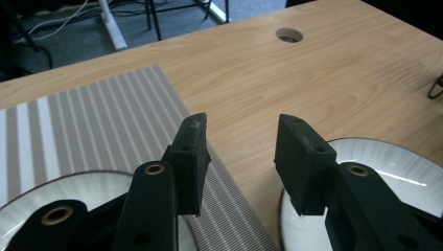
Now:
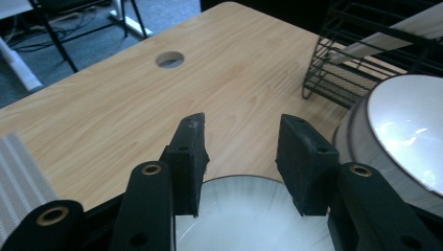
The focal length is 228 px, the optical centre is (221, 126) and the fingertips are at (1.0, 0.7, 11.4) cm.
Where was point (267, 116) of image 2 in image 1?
[389, 104]
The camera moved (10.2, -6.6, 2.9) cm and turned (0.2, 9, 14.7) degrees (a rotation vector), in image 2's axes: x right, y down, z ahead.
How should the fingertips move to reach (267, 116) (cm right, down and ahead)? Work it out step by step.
Same point in image 1: (389, 104)
Lens distortion: small
With the camera's turn undone = (389, 104) rotated by (-0.2, -9, -14.7) degrees = (330, 73)
Shift in x = 330 - 267 = 63 px
Pixels from centre = 330 - 221 = 109 px
Depth = (focal length × move right - pixels from centre × move ahead) / shift = (228 × 10.2 - 109 × 2.9) / 63 = (2325.6 - 316.1) / 63 = 2009.5 / 63 = 31.9 cm
Right of the camera = (x - centre x) × depth / focal length = (267 - 221) × 31.9 / 228 = 6.4 cm
Down from the camera = (y - centre y) × depth / focal length = (116 - 126) × 31.9 / 228 = -1.4 cm
From the fingertips = (right, down, depth) - fingertips = (6.4, -1.4, 31.9) - (1.0, 0.7, 11.4) = (5.4, -2.1, 20.5) cm
Is that point where the fingertips would close? no
